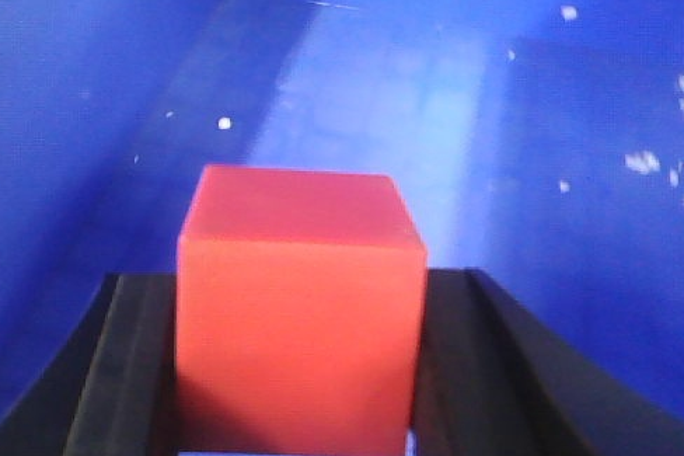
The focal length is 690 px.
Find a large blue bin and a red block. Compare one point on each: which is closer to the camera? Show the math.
Large blue bin: at (482, 10), depth ~ 45.0 cm
Red block: at (302, 274), depth ~ 9.5 cm
Comparison: 9.5 < 45.0
Closer: red block
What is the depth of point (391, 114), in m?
0.412
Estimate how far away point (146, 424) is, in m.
0.085
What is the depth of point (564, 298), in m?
0.330
